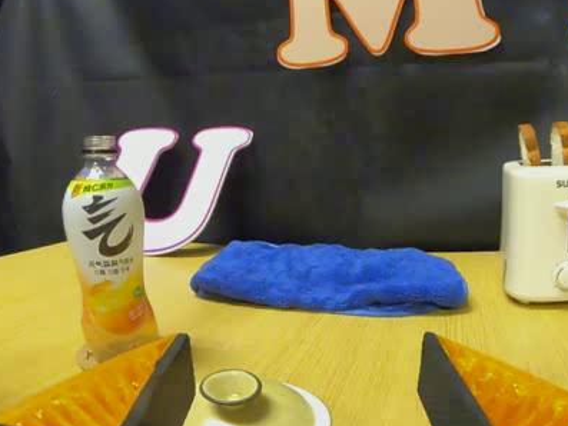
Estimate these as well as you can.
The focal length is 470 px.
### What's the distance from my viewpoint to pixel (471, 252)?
70 cm

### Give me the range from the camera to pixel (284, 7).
72 cm

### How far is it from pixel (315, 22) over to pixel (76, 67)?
55 cm

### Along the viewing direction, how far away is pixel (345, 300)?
50 cm

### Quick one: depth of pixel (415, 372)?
35 cm

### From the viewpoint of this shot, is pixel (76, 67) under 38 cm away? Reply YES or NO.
NO

